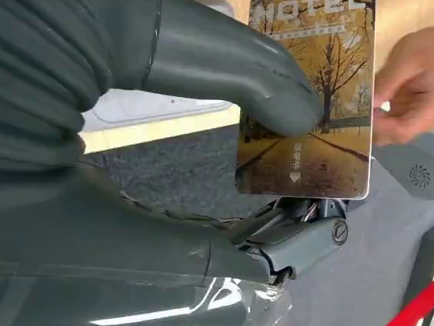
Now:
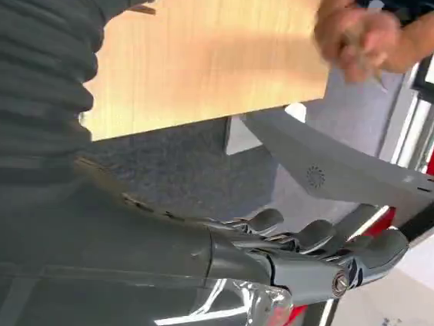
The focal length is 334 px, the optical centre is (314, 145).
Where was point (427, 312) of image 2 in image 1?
out of view
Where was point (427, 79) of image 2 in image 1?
out of view
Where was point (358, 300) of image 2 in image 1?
out of view
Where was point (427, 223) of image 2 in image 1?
out of view
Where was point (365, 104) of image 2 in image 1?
out of view
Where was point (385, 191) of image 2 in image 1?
out of view
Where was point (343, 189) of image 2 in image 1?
out of view
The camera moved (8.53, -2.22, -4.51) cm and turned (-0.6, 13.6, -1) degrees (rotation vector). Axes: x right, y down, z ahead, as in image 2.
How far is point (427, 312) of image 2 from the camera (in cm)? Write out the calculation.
Match in image 1: out of view, so can't triangulate
Depth by eye ~ 290.2 cm
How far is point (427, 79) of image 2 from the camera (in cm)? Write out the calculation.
Match in image 1: out of view, so can't triangulate
Depth by eye ~ 334.1 cm
